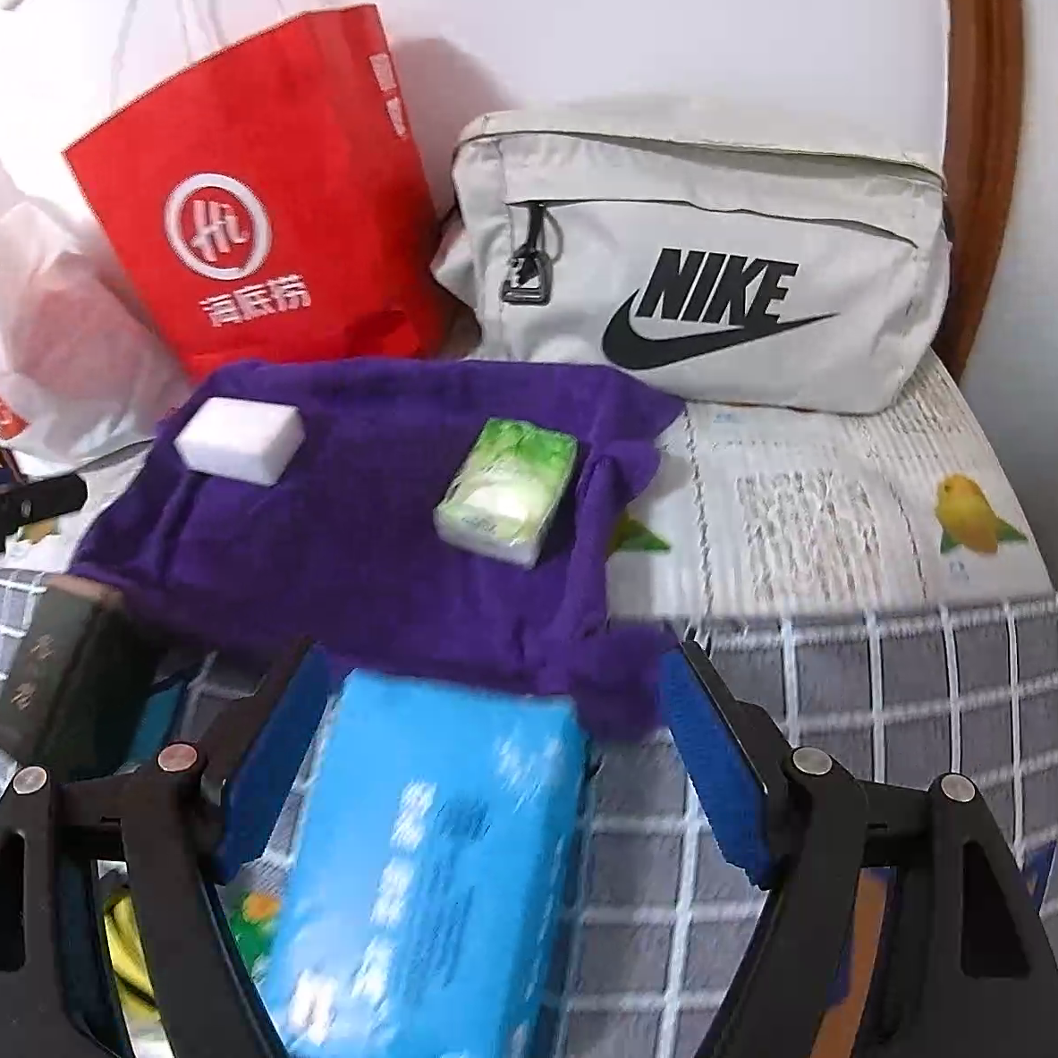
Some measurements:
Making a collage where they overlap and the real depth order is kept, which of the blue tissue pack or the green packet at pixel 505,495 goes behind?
The green packet.
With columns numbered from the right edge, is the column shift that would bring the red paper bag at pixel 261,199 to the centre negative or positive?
Negative.
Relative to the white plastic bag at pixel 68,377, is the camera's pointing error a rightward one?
Yes.
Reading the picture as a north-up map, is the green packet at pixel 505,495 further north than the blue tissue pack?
Yes.
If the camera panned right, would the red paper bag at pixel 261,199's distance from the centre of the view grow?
Yes.
